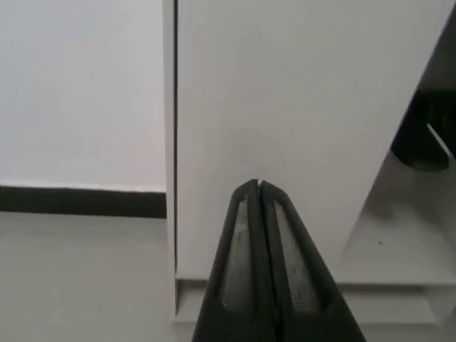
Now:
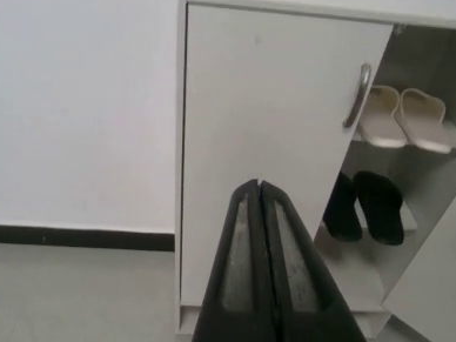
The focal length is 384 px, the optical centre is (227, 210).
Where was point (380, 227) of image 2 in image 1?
out of view
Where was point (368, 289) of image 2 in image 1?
[434, 256]
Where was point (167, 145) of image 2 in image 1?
[154, 54]
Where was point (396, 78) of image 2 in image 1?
out of view
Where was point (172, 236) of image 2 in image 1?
[163, 198]
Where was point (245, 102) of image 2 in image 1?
out of view
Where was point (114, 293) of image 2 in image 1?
[87, 270]
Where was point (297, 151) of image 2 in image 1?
out of view
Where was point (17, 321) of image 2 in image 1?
out of view
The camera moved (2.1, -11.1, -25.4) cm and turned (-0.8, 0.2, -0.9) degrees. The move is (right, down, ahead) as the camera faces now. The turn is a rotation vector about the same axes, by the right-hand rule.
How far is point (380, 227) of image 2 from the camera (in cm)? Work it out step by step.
Same point in image 1: out of view, so can't triangulate
Depth by eye ≈ 76.4 cm
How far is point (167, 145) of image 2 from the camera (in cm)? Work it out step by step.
Same point in image 1: (154, 54)
Lens distortion: small
Without the rotation = (154, 54) rotated by (0.8, -0.2, 0.9) degrees = (155, 46)
Disparity in y = 46 - 145 = -99 px
Pixels from centre = 46 - 210 = -164 px
Depth = (focal length × move down - pixels from centre × move ahead) / disparity = (384 × (-11.1) - (-164) × (-25.4)) / (-99) = (-4262.4 - 4165.6) / (-99) = -8428 / (-99) = 85.1 cm
